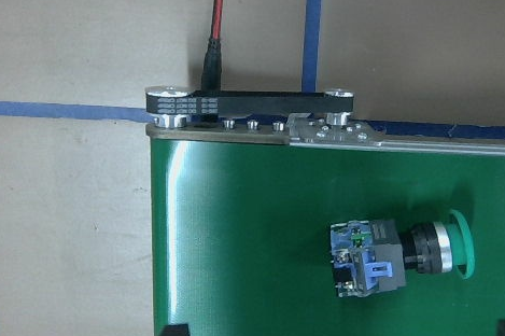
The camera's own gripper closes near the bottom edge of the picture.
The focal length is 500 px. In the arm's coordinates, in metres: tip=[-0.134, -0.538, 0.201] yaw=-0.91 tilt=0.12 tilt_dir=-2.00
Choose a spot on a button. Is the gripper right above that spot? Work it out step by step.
Button: at (393, 253)
Going straight down, the gripper lands at: (308, 200)
Offset right in the picture ~ 0.045 m
Offset up in the picture ~ -0.026 m
Picture right, in the arm's axes = (cos(yaw), sin(yaw)) = (cos(-0.91), sin(-0.91)) = (0.614, -0.790)
Picture up, in the arm's axes = (-sin(yaw), cos(yaw)) = (0.790, 0.614)
Move = offset right * picture right + offset up * picture up = 0.045 * (0.614, -0.790) + (-0.026) * (0.790, 0.614) = (0.007, -0.052) m
New position = tip + move = (-0.134, -0.538) + (0.007, -0.052) = (-0.127, -0.590) m
Distance to move = sqrt(0.007**2 + (-0.052)**2) = 0.052 m
Lined up (within 0.02 m)? 0.052 >= 0.02, so no
